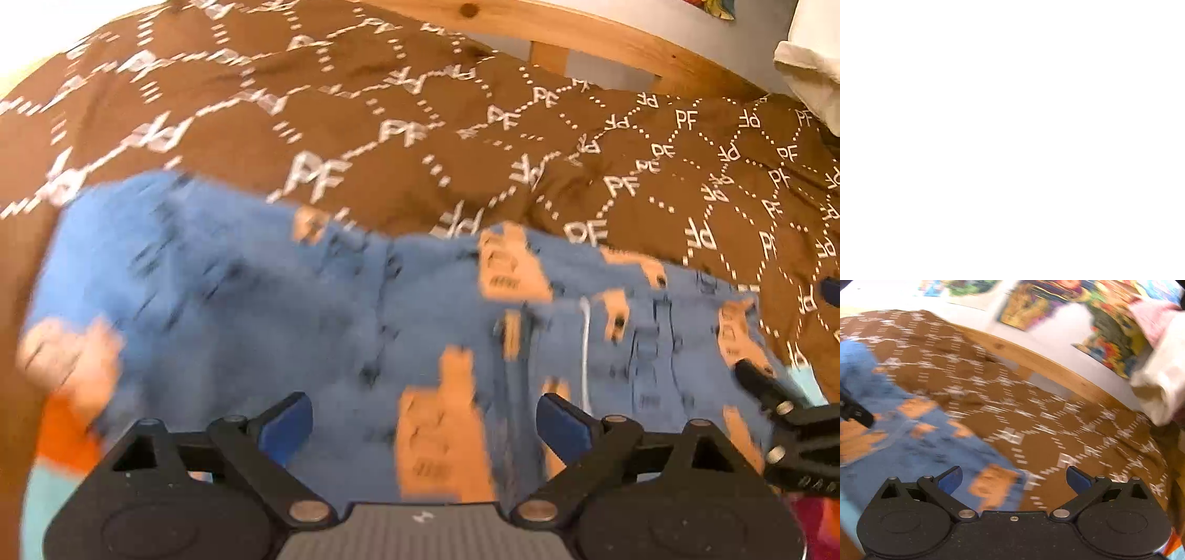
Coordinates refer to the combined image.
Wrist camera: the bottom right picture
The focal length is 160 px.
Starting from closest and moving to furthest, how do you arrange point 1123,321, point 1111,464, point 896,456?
point 896,456, point 1111,464, point 1123,321

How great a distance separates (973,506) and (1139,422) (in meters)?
0.396

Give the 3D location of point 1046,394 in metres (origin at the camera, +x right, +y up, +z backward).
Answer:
(0.091, 0.099, -0.452)

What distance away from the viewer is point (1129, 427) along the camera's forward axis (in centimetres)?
31.7

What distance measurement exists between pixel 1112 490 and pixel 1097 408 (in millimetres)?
363

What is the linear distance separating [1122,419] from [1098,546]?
1.294ft

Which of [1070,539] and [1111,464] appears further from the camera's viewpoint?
[1111,464]

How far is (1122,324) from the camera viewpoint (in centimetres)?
39.7

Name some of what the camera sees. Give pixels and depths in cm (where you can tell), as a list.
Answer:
- white cloth (1159, 377)
- pants (922, 443): 19.1 cm

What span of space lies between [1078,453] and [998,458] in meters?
0.143

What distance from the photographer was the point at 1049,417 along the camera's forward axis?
0.385 m

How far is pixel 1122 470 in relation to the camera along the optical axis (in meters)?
0.229

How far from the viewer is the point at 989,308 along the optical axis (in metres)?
0.482

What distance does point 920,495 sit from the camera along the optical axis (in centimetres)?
7.1

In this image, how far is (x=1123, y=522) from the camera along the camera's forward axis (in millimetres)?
43

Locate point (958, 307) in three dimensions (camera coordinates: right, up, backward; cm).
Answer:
(-23.1, 50.1, -49.5)

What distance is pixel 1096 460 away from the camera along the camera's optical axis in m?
0.258

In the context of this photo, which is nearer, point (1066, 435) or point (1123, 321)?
point (1066, 435)
